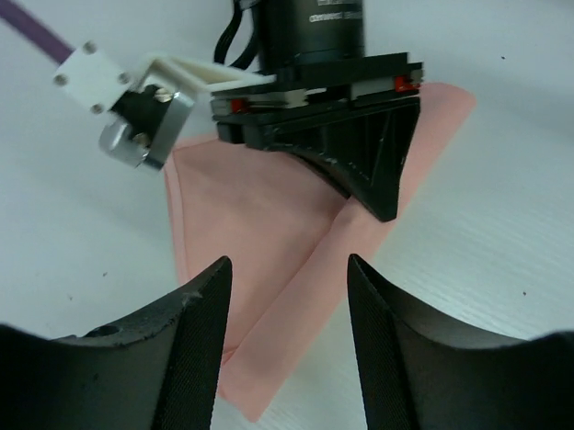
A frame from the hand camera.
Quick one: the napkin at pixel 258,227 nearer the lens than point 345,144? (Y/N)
N
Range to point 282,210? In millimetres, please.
264 millimetres
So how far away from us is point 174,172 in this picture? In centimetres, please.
28.5 centimetres
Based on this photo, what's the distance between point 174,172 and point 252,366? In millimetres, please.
157 millimetres
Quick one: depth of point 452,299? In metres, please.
0.231 metres
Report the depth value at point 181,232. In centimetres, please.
26.8 centimetres
